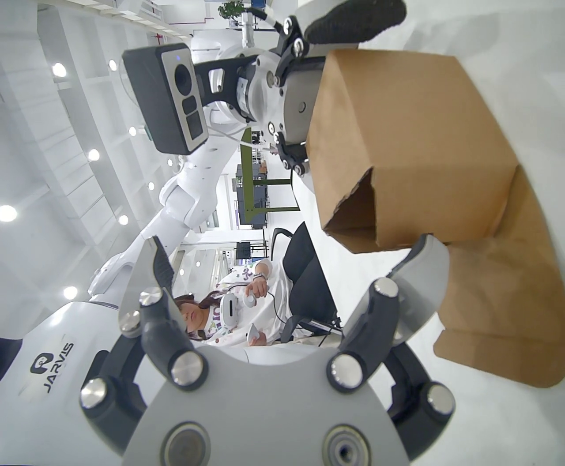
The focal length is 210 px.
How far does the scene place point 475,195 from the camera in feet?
0.305

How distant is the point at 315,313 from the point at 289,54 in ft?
2.677

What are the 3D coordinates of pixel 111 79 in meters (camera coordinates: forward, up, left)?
(4.235, 2.972, 3.578)

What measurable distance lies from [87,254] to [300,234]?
5.005 meters

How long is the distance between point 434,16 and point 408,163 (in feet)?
0.398

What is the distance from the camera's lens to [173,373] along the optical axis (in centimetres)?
5.3

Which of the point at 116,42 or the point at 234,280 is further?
the point at 116,42

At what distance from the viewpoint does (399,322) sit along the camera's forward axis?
0.247ft

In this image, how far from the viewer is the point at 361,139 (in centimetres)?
9.2

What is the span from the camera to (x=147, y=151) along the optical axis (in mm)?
5361

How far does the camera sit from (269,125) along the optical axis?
194 millimetres

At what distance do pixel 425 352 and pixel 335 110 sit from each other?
196 millimetres

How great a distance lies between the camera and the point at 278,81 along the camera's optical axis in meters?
0.155

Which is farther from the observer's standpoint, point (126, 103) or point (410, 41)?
point (126, 103)

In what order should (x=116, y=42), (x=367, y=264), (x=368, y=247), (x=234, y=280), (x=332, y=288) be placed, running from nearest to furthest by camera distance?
1. (x=368, y=247)
2. (x=367, y=264)
3. (x=332, y=288)
4. (x=234, y=280)
5. (x=116, y=42)

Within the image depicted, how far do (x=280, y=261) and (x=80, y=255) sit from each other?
15.635ft

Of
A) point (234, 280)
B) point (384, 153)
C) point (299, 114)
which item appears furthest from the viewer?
point (234, 280)

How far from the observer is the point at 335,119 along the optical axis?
0.379 feet

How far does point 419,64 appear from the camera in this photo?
0.110m

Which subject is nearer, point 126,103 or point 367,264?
point 367,264

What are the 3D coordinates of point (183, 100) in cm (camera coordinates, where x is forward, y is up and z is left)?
(14.2, 8.1, 6.6)

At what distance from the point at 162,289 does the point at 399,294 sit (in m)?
0.090

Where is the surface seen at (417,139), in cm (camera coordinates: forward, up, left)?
(9.1, 3.5, -6.1)
